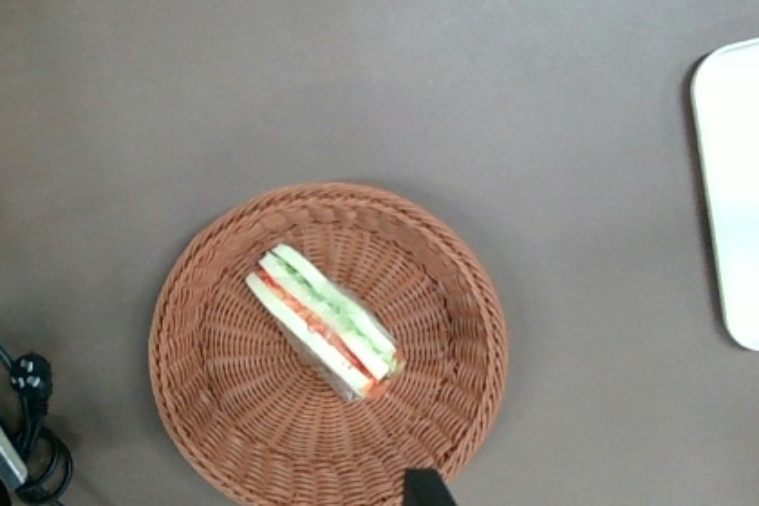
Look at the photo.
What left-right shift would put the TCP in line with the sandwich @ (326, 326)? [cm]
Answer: right: 4.1cm
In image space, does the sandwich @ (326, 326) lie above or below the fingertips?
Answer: above
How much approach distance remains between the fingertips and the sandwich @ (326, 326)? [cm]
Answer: about 35.9cm
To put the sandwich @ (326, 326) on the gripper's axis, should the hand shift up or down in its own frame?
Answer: down
